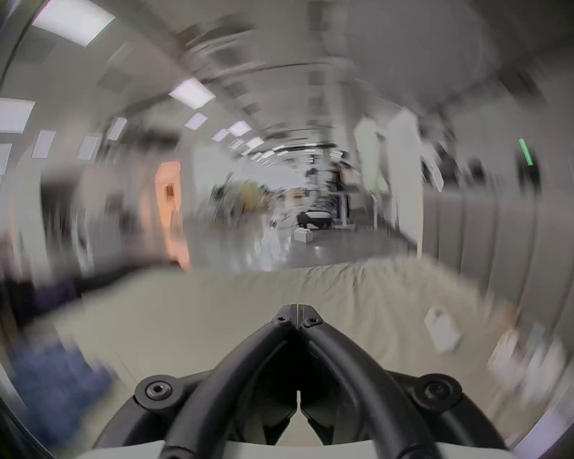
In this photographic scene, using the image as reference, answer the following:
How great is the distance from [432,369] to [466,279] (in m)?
0.455

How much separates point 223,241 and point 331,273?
9.516 feet

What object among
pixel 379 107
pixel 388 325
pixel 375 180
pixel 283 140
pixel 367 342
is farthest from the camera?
pixel 283 140

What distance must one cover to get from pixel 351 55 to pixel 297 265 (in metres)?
1.982

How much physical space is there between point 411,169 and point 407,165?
180mm

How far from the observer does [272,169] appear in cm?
702.3

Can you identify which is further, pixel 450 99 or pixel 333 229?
pixel 333 229

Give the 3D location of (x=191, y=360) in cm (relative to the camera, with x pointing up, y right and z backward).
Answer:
(-29.9, -22.0, -37.1)

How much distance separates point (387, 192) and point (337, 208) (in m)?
1.399

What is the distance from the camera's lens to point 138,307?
54.2 cm

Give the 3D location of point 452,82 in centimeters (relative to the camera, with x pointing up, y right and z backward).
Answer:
(73.0, 81.5, -58.9)

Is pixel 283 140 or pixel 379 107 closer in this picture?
pixel 379 107

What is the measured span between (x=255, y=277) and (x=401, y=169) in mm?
2995

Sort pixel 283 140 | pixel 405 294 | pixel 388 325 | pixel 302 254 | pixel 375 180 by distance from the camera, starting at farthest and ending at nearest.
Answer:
pixel 283 140
pixel 375 180
pixel 302 254
pixel 405 294
pixel 388 325

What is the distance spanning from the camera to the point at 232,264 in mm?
2333

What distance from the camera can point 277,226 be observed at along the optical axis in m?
4.422

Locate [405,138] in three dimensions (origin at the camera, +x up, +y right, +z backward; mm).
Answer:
(1330, 1735, -2430)

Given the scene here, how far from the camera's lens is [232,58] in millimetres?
2585

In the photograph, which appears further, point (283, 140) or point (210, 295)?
point (283, 140)

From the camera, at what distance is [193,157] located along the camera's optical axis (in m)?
6.526

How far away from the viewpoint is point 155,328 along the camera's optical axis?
45.8 cm

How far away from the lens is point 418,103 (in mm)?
816

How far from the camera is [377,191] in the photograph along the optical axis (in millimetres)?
3576
